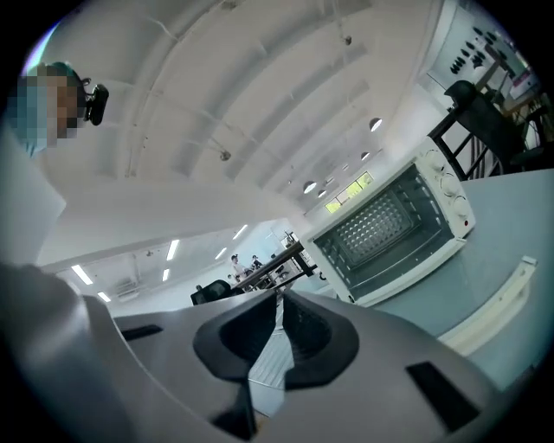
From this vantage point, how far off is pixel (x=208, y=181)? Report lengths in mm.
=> ~3127 millimeters
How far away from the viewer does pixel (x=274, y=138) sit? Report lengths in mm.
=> ~3184 millimeters
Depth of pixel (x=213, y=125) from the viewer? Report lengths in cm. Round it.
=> ~198 centimeters
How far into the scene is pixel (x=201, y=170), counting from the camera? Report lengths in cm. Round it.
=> ~273 centimeters
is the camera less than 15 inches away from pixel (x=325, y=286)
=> no
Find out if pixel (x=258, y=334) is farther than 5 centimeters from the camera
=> yes
